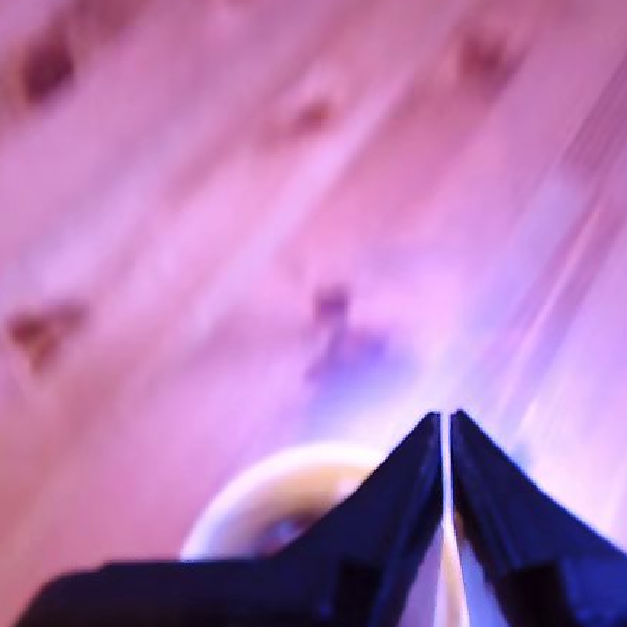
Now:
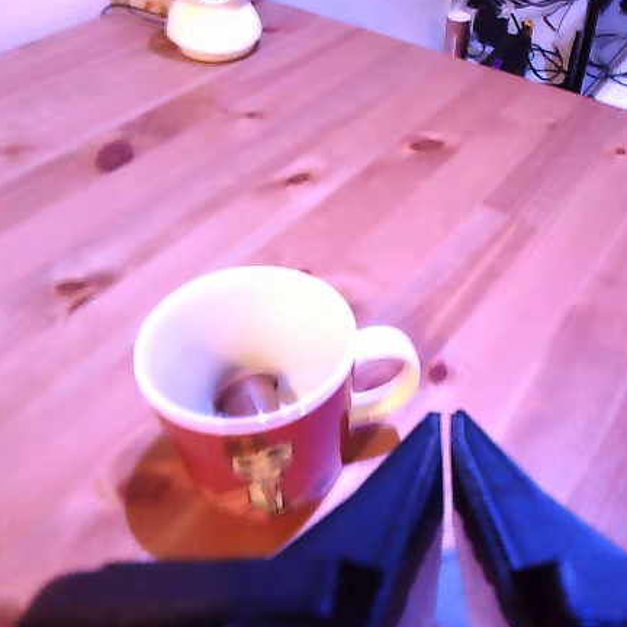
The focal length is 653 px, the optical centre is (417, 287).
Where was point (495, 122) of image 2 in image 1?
[570, 9]
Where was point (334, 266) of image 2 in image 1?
[375, 282]
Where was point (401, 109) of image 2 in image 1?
out of view
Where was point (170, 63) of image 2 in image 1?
out of view
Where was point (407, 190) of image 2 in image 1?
[460, 142]
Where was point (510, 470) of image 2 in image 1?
on the gripper
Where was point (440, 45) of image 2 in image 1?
out of view
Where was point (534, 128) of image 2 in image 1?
[621, 21]
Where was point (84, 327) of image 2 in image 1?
[59, 399]
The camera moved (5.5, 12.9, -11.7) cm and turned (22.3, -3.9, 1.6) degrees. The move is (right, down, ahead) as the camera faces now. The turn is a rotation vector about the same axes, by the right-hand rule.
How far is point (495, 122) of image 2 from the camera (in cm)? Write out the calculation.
In image 1: (570, 9)
Lens distortion: small
Without the rotation = (570, 9) rotated by (-22.3, 3.9, -1.6) degrees = (600, 272)
Disparity in y = 272 − 122 = 150 px
Pixels from centre = 272 − 287 = -15 px
Depth = (focal length × move down − pixels from centre × move ahead) / disparity = (653 × 12.9 − (-15) × (-11.7)) / 150 = (8423.7 − 175.5) / 150 = 8248.2 / 150 = 55.0 cm
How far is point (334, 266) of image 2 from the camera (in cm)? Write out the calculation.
In image 1: (375, 282)
Lens distortion: small
Without the rotation = (375, 282) rotated by (-22.3, 3.9, -1.6) degrees = (422, 549)
Disparity in y = 549 − 266 = 283 px
Pixels from centre = 549 − 287 = 262 px
Depth = (focal length × move down − pixels from centre × move ahead) / disparity = (653 × 12.9 − 262 × (-11.7)) / 283 = (8423.7 − (-3065.4)) / 283 = 11489.1 / 283 = 40.6 cm
